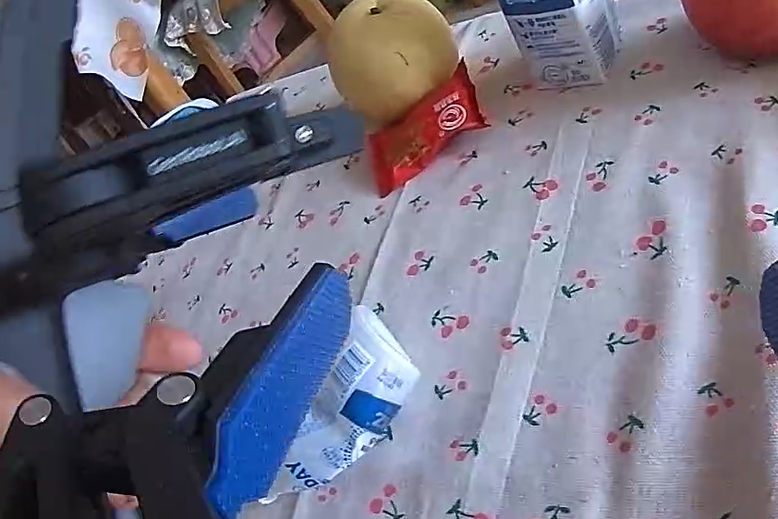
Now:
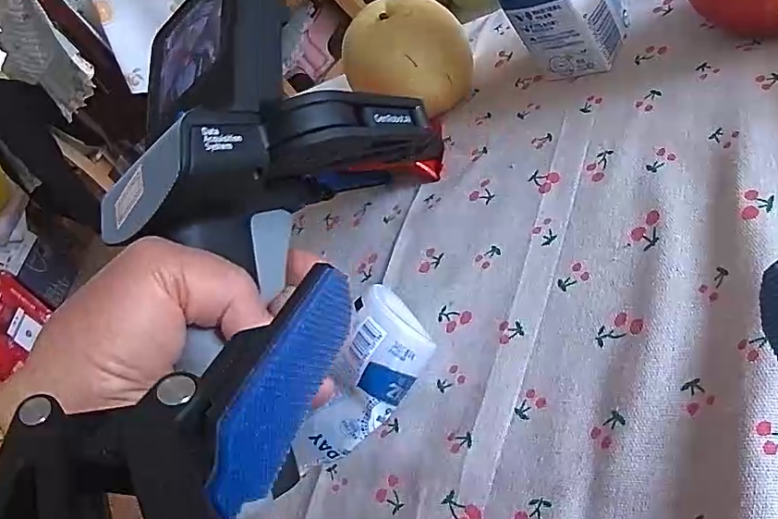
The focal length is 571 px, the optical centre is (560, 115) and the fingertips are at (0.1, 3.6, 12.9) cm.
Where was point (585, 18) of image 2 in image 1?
[587, 30]
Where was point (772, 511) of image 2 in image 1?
out of view
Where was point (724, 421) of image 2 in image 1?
[747, 421]
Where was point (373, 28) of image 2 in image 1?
[364, 22]
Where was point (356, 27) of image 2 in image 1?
[345, 19]
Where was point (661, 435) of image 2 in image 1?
[681, 437]
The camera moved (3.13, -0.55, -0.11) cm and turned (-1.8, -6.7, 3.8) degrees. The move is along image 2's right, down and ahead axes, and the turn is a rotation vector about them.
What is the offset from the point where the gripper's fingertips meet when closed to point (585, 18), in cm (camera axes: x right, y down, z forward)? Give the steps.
Same point in image 1: (587, 30)
Lens distortion: small
With the camera's turn undone = (587, 30) rotated by (1.8, 6.7, -3.8) degrees = (648, 7)
Disparity in x = 648 - 585 = 63 px
Pixels from centre = 648 - 560 = 88 px
Depth = (focal length * move right - pixels from centre * move ahead) / disparity = (571 * 3.13 - 88 * (-0.11)) / 63 = (1787.23 - (-9.68)) / 63 = 1796.91 / 63 = 28.5 cm
Right of the camera = (x - centre x) * depth / focal length = (585 - 560) * 28.5 / 571 = 1.2 cm
Down from the camera = (y - centre y) * depth / focal length = (18 - 115) * 28.5 / 571 = -4.8 cm
From the fingertips = (right, down, depth) - fingertips = (1.2, -4.8, 28.5) - (0.1, 3.6, 12.9) = (1.1, -8.4, 15.6) cm
Between the fingers? no
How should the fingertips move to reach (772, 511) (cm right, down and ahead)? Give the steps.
Same point in image 1: out of view, so can't triangulate
Depth ≈ 11.7 cm
Right of the camera ≈ 5.7 cm
Down from the camera ≈ 10.5 cm
From the fingertips = (right, down, depth) - fingertips = (5.7, 10.5, 11.7) - (0.1, 3.6, 12.9) = (5.6, 6.9, -1.2) cm
Between the fingers? no
